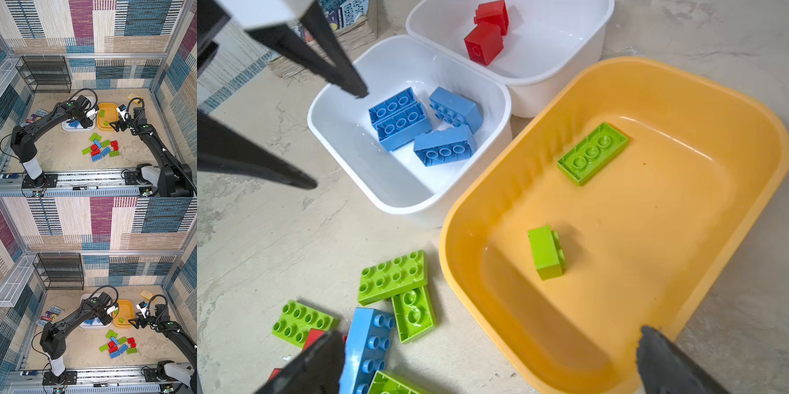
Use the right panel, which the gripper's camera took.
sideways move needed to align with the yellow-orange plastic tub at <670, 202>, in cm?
right 15.9 cm
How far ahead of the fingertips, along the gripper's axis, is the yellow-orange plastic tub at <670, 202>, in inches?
6.4 in
